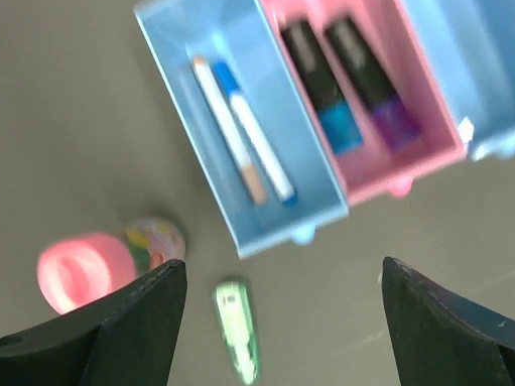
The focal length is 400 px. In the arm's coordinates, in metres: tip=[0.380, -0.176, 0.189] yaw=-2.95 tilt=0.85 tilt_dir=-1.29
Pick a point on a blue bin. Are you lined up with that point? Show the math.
Blue bin: at (210, 17)
Spot straight below the gripper: (302, 240)
Gap right in the picture ≈ -0.066 m
Gap up in the picture ≈ 0.159 m
Picture right, in the arm's axes = (cos(yaw), sin(yaw)) = (cos(-2.95), sin(-2.95)) = (-0.982, -0.190)
Picture up, in the arm's axes = (-sin(yaw), cos(yaw)) = (0.190, -0.982)
Move = gap right × picture right + gap up × picture up = -0.066 × (-0.982, -0.190) + 0.159 × (0.190, -0.982) = (0.095, -0.144) m
Goal = tip + move = (0.380, -0.176) + (0.095, -0.144) = (0.475, -0.320) m
Distance to move = √(0.095² + (-0.144)²) = 0.173 m
Lined up (within 0.02 m)? 0.173 ≥ 0.02, so no
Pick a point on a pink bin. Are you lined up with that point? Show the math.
Pink bin: at (369, 170)
Spot straight below the gripper: (302, 240)
Gap right in the picture ≈ 0.049 m
Gap up in the picture ≈ 0.051 m
Picture right, in the arm's axes = (cos(yaw), sin(yaw)) = (cos(-2.95), sin(-2.95)) = (-0.982, -0.190)
Picture up, in the arm's axes = (-sin(yaw), cos(yaw)) = (0.190, -0.982)
Move = gap right × picture right + gap up × picture up = 0.049 × (-0.982, -0.190) + 0.051 × (0.190, -0.982) = (-0.038, -0.059) m
Goal = tip + move = (0.380, -0.176) + (-0.038, -0.059) = (0.342, -0.235) m
Distance to move = √((-0.038)² + (-0.059)²) = 0.070 m
Lined up (within 0.02 m)? 0.070 ≥ 0.02, so no
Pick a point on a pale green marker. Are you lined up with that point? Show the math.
Pale green marker: at (230, 294)
Spot straight below the gripper: (302, 240)
Gap right in the picture ≈ -0.060 m
Gap up in the picture ≈ -0.046 m
Picture right, in the arm's axes = (cos(yaw), sin(yaw)) = (cos(-2.95), sin(-2.95)) = (-0.982, -0.190)
Picture up, in the arm's axes = (-sin(yaw), cos(yaw)) = (0.190, -0.982)
Move = gap right × picture right + gap up × picture up = -0.060 × (-0.982, -0.190) + (-0.046) × (0.190, -0.982) = (0.050, 0.057) m
Goal = tip + move = (0.380, -0.176) + (0.050, 0.057) = (0.430, -0.119) m
Distance to move = √(0.050² + 0.057²) = 0.076 m
Lined up (within 0.02 m)? 0.076 ≥ 0.02, so no
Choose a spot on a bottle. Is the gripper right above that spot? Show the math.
Bottle: at (85, 267)
Spot straight below the gripper: (302, 240)
Gap right in the picture ≈ -0.108 m
Gap up in the picture ≈ -0.007 m
Picture right, in the arm's axes = (cos(yaw), sin(yaw)) = (cos(-2.95), sin(-2.95)) = (-0.982, -0.190)
Picture up, in the arm's axes = (-sin(yaw), cos(yaw)) = (0.190, -0.982)
Move = gap right × picture right + gap up × picture up = -0.108 × (-0.982, -0.190) + (-0.007) × (0.190, -0.982) = (0.105, 0.027) m
Goal = tip + move = (0.380, -0.176) + (0.105, 0.027) = (0.485, -0.149) m
Distance to move = √(0.105² + 0.027²) = 0.108 m
Lined up (within 0.02 m)? 0.108 ≥ 0.02, so no
